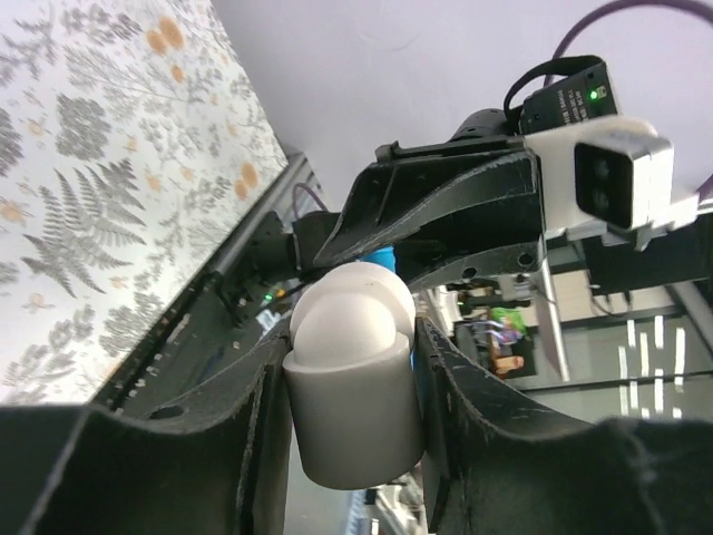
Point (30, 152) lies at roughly 352 millimeters from the camera.
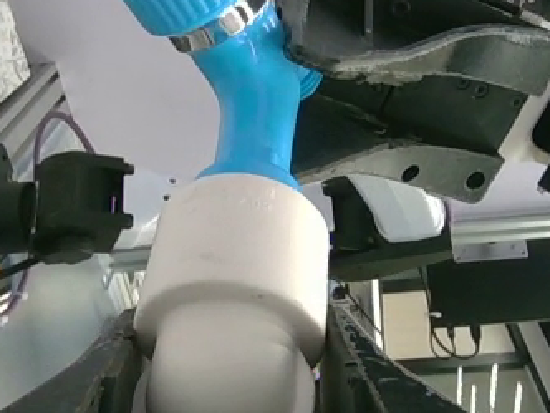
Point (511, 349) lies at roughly 4641 millimeters from the camera.
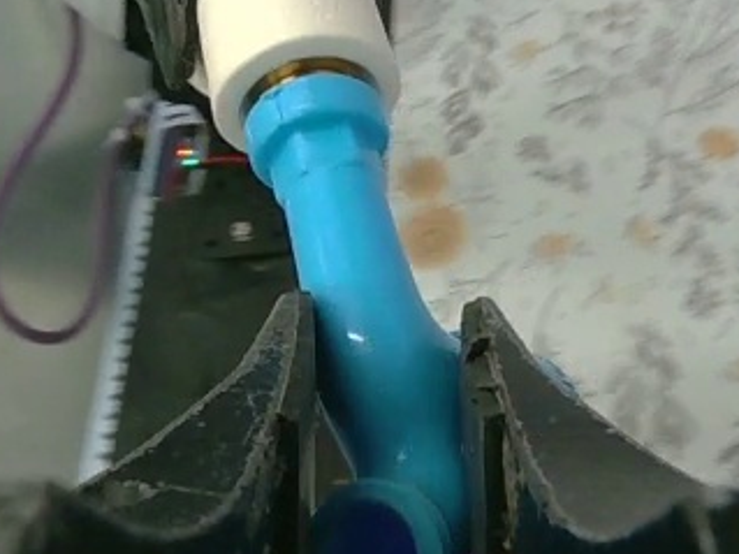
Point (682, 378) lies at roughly 424 millimeters from the camera.
